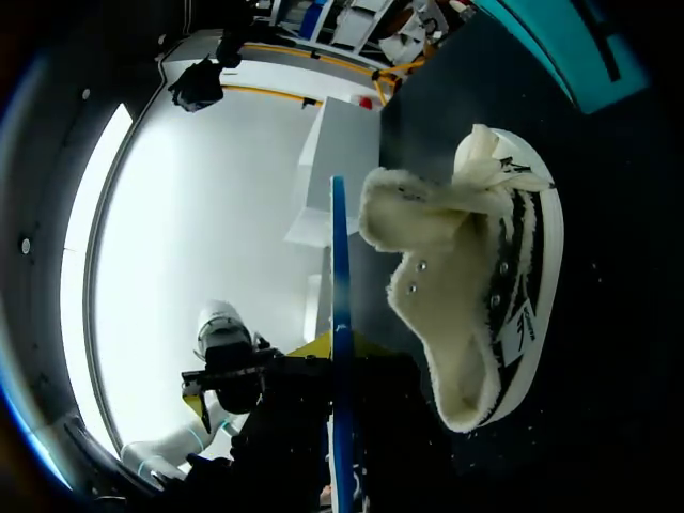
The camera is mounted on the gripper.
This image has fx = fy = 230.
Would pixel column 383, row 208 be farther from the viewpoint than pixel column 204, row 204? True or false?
false
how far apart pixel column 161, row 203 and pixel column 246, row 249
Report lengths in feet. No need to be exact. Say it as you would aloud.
three feet
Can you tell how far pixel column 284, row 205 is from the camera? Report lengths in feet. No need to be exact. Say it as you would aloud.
five feet
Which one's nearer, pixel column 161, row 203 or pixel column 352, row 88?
pixel column 161, row 203
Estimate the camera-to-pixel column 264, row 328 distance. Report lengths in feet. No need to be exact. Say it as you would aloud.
five feet
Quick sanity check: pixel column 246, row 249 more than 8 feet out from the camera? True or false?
false
